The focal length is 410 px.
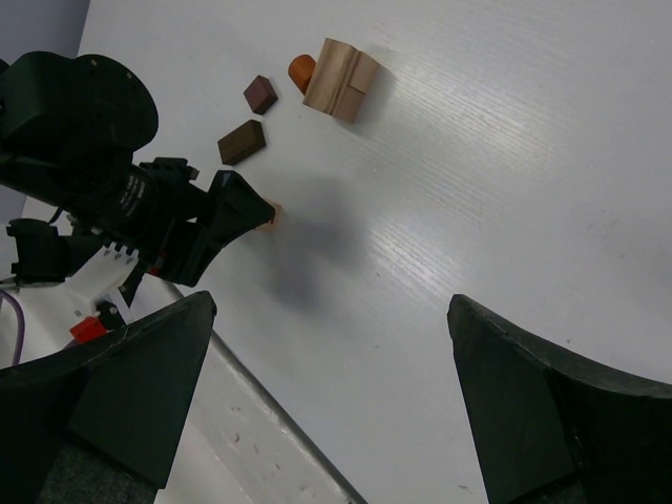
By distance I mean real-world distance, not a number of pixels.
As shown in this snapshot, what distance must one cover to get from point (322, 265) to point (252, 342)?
0.139 m

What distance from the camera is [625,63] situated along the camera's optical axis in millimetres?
276

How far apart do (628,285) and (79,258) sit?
422mm

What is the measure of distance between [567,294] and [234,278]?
351mm

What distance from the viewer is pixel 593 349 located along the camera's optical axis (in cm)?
29.1

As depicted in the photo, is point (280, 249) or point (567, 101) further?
point (280, 249)

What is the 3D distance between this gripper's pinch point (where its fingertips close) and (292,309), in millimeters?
302

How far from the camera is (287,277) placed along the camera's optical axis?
447 mm

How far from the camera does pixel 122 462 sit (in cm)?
9.2

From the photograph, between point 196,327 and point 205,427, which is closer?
point 196,327

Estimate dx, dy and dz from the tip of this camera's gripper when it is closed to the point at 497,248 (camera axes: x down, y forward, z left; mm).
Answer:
(-20, 176, -126)

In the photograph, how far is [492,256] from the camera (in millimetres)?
328

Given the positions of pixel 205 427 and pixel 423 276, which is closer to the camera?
pixel 423 276

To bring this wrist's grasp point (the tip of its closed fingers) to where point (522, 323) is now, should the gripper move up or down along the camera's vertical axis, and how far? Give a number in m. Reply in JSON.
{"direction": "down", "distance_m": 0.039}

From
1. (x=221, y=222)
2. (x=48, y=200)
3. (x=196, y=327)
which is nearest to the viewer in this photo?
(x=196, y=327)

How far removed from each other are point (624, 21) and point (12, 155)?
393mm

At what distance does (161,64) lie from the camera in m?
0.557

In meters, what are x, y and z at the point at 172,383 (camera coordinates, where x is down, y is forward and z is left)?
(0.038, 0.116, 0.049)

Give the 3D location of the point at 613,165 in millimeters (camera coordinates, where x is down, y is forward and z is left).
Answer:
(-58, 281, -186)

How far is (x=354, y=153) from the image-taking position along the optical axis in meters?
0.396

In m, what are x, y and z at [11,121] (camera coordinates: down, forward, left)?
(-0.069, 0.219, 0.179)

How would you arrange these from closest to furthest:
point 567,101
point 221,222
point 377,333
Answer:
point 567,101
point 221,222
point 377,333

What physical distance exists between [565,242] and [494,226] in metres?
0.052

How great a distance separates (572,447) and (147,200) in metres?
0.318

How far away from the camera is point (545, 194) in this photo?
30.6cm

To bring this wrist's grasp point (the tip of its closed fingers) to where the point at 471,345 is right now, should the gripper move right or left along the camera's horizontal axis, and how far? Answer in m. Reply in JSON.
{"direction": "right", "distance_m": 0.043}

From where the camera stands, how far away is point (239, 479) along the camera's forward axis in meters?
0.498
